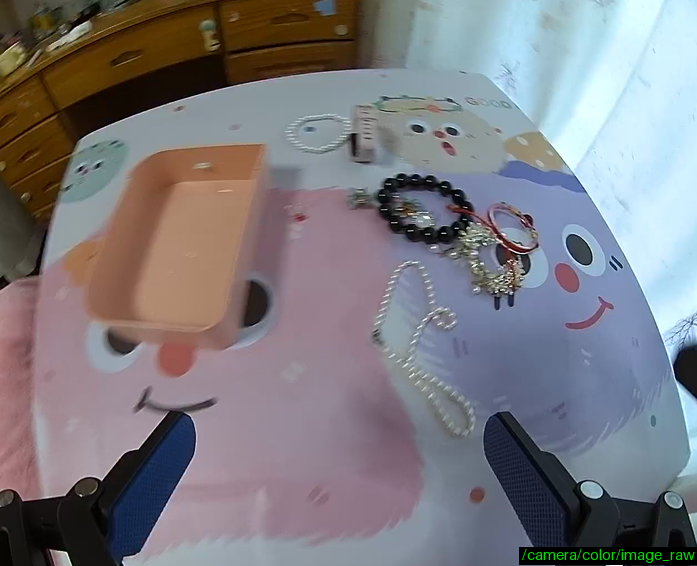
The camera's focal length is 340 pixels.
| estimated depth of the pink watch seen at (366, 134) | 0.302m |
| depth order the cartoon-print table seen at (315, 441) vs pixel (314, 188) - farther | pixel (314, 188) |
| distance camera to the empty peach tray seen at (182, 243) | 0.284m |
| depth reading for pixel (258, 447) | 0.214m |
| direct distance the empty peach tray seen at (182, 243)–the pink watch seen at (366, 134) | 0.196m |
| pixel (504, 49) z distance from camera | 0.421m |
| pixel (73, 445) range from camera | 0.193m |
